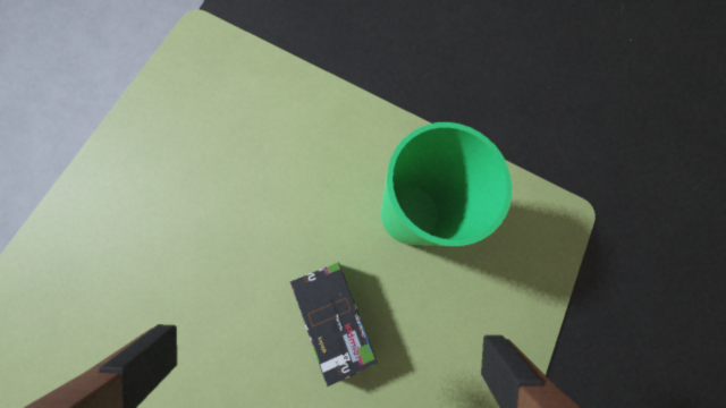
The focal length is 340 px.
Operator: what is distance of the cup at <445, 187> to the camera
(1) 101.3 cm
(2) 39.1 cm
(3) 24.3 cm
(4) 63.0 cm
Robot: 3
Operator: closer one? pixel <677, 88> / pixel <431, 376>
(1) pixel <677, 88>
(2) pixel <431, 376>
Robot: 2
Operator: How much more depth does pixel <700, 351> have than the box at <332, 323>?
(1) 14.6 cm
(2) 2.7 cm
(3) 8.4 cm
(4) 4.8 cm
Robot: 4
